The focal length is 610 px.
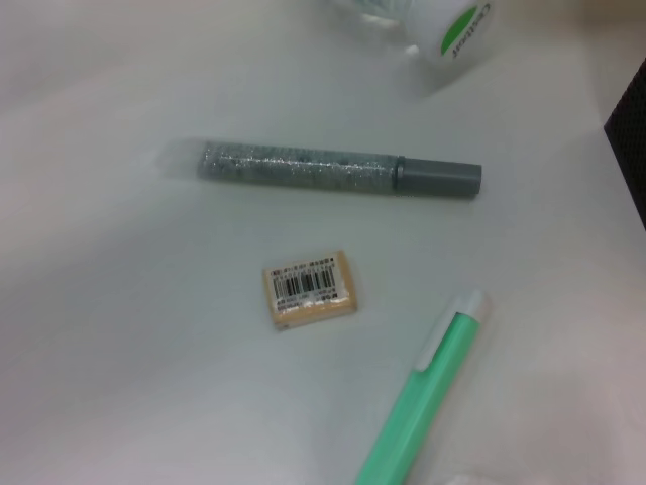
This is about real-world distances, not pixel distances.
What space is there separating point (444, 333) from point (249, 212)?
0.298 ft

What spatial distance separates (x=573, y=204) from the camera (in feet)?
0.773

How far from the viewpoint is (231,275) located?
0.237 m

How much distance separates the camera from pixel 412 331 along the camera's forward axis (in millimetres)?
223

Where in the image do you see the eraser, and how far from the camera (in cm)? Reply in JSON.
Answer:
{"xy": [310, 289], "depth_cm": 22.0}

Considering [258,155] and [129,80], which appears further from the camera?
[129,80]

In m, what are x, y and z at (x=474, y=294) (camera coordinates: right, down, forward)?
(0.052, 0.018, 0.219)

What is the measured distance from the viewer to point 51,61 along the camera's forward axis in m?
0.282

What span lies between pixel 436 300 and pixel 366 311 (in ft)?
0.086

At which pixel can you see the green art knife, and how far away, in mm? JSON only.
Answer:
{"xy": [424, 399], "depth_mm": 203}

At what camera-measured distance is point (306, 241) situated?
0.239 meters

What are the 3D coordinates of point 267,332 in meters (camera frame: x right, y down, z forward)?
(-0.023, 0.033, 0.228)

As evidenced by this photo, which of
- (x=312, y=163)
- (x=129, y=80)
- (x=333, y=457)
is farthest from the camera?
(x=129, y=80)

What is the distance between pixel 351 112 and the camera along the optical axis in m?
0.259

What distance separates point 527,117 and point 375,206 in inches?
2.86

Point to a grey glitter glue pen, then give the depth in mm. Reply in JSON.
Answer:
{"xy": [338, 170], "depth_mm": 238}

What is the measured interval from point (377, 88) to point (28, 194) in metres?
0.153

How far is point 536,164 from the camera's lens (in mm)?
243

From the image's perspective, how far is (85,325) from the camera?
23.5cm

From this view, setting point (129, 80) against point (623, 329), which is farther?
point (129, 80)
